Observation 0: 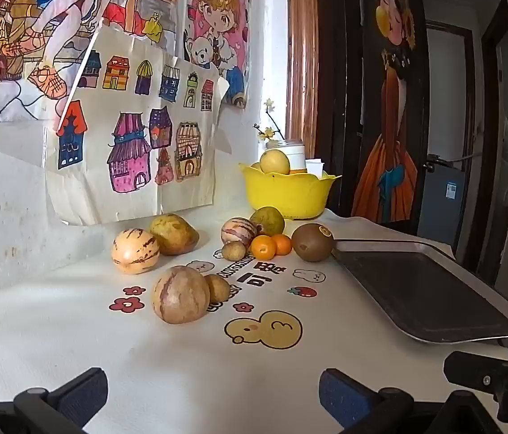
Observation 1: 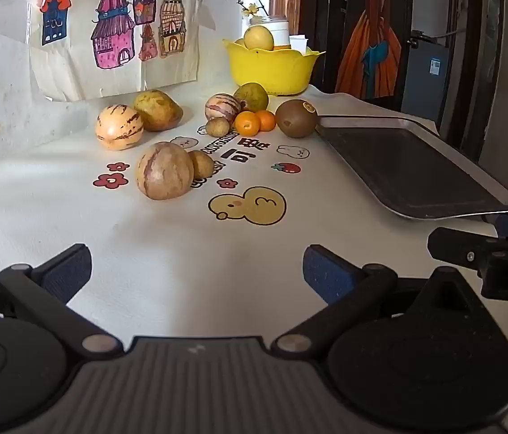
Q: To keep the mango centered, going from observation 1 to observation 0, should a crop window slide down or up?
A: down
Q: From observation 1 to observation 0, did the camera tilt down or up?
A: up
